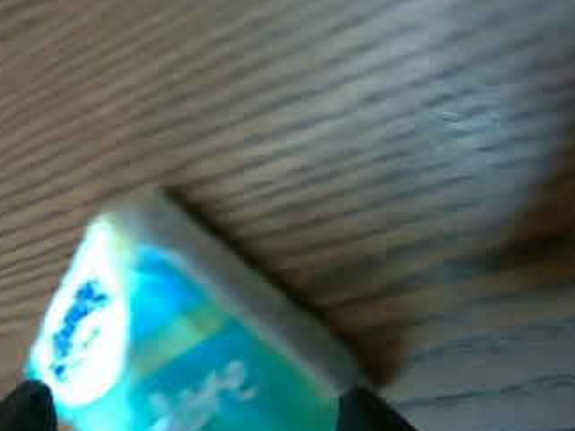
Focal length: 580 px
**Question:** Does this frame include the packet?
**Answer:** Yep

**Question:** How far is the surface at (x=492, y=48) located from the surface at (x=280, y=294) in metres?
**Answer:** Around 0.065 m.

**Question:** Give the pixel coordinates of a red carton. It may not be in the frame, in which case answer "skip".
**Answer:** skip

